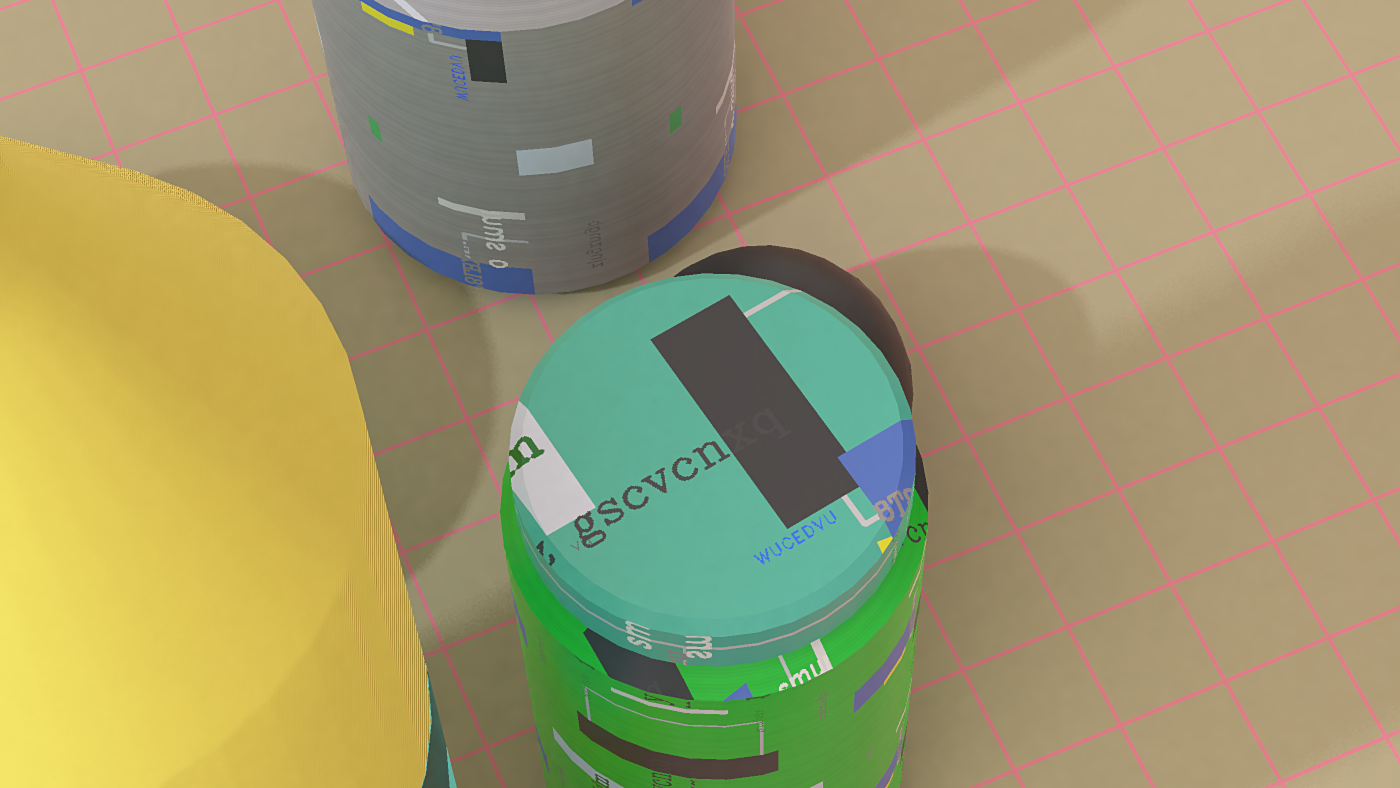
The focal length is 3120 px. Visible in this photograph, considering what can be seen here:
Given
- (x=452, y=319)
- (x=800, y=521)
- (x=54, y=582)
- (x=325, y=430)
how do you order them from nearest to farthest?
(x=54, y=582) < (x=325, y=430) < (x=800, y=521) < (x=452, y=319)

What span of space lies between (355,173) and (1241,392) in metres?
0.184

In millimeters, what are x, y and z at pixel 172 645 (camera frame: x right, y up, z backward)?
(-57, -27, -335)

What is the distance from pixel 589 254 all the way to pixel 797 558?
173 millimetres

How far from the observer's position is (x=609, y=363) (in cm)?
47.5

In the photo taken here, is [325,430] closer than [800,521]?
Yes

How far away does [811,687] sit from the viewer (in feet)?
1.557

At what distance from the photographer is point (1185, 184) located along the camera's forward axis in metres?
0.647

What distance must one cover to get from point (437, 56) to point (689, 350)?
0.357 ft

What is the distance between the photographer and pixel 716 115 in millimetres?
616

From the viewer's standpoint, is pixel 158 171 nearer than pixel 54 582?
No

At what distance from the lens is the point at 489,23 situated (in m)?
0.548

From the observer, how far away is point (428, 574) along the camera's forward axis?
0.609 meters

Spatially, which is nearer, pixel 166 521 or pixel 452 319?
pixel 166 521

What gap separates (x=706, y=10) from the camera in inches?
22.82

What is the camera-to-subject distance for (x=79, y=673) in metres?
0.330

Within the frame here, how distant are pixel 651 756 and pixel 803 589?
0.053m

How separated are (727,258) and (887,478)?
126 mm

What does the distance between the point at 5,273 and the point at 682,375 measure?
0.179 metres

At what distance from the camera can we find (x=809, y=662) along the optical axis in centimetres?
47.1

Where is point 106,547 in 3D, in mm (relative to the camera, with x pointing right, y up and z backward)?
(-62, -16, -326)

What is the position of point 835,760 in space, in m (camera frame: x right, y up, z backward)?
(0.022, -0.060, -0.509)

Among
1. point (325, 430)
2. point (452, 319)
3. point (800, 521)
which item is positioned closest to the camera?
point (325, 430)
